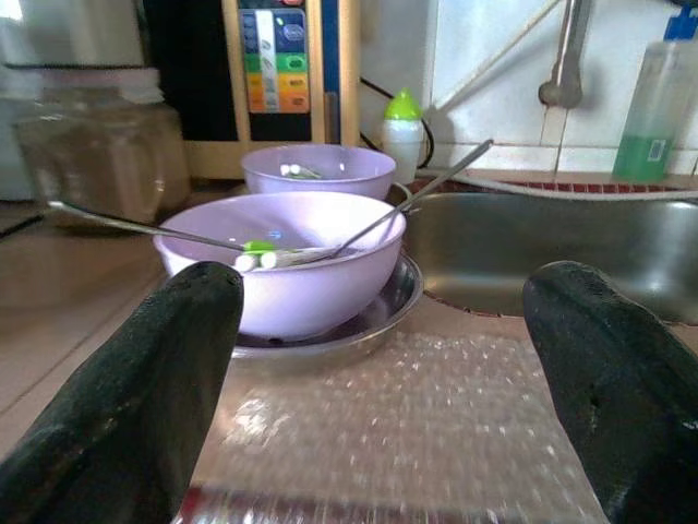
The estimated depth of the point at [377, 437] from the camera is 19.8 centimeters.
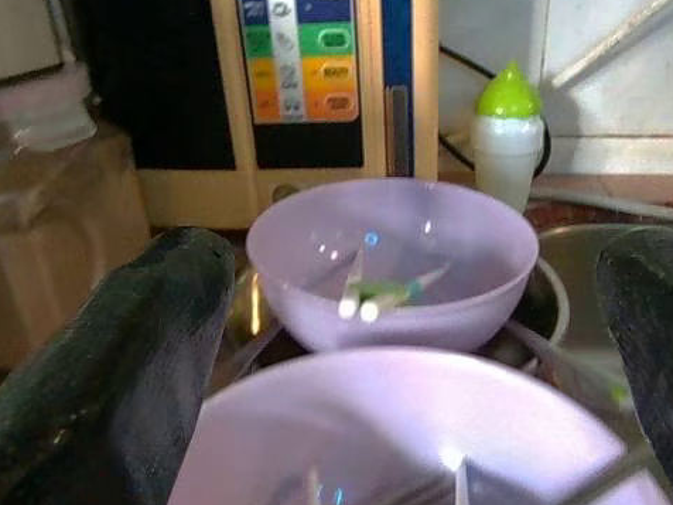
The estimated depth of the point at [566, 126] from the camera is 48.6 centimeters.
